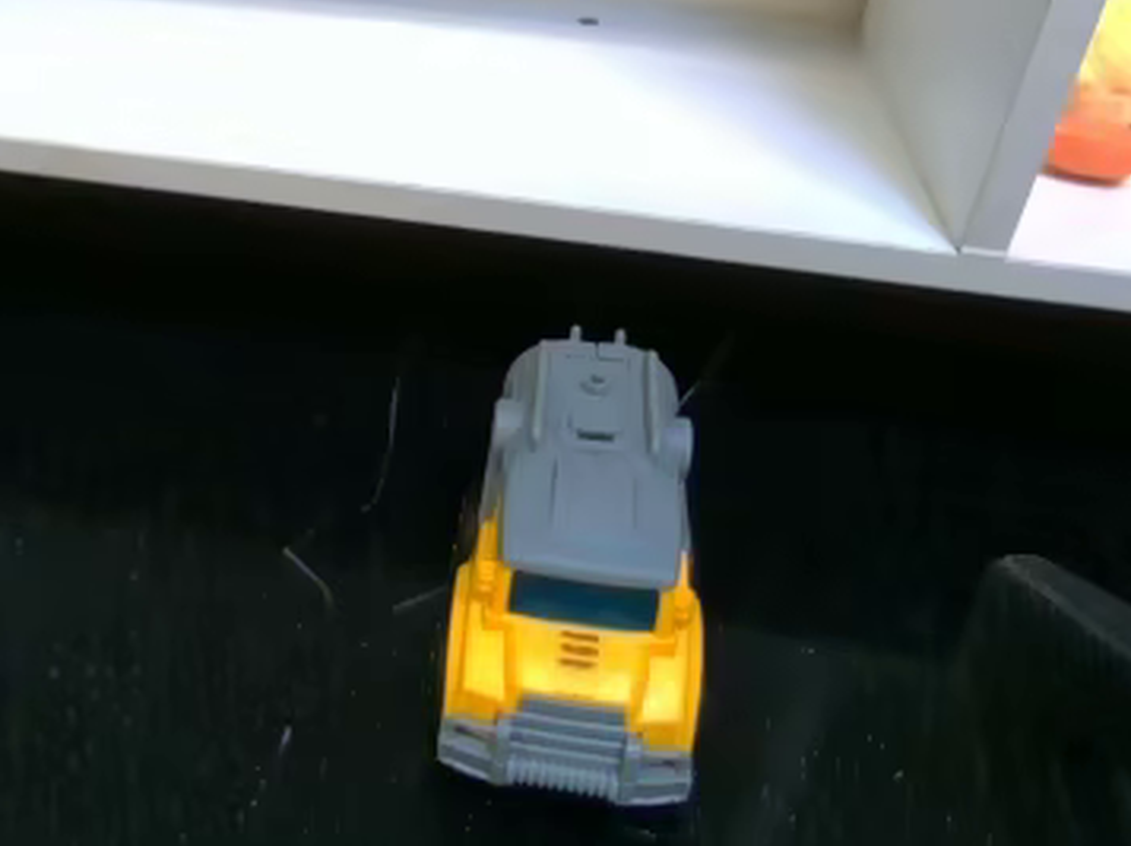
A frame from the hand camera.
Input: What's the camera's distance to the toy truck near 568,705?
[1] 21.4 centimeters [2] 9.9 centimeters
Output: [1]
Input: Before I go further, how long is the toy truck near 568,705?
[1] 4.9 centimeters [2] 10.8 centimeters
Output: [2]
